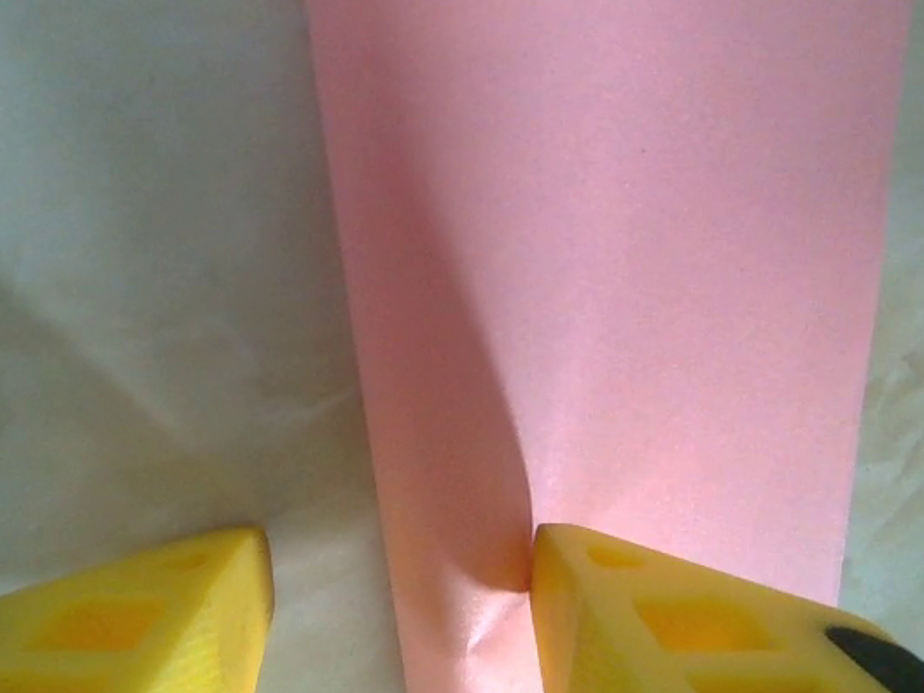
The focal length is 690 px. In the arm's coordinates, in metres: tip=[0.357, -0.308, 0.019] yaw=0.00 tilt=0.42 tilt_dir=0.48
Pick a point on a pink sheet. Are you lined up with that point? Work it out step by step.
Pink sheet: pixel (608, 98)
Spot straight below the gripper: (390, 544)
Gap right in the picture ≈ 0.030 m
Gap up in the picture ≈ 0.061 m
Picture right, in the arm's axes = (cos(yaw), sin(yaw)) = (cos(0.00), sin(0.00)) = (1.000, 0.000)
Picture up, in the arm's axes = (-sin(yaw), cos(yaw)) = (0.000, 1.000)
Move = gap right · picture right + gap up · picture up = 0.030 · (1.000, 0.000) + 0.061 · (0.000, 1.000) = (0.030, 0.061) m
Goal = tip + move = (0.357, -0.308) + (0.030, 0.061) = (0.387, -0.247) m
Distance to move = √(0.030² + 0.061²) = 0.068 m
Lined up (within 0.02 m)? 0.068 ≥ 0.02, so no
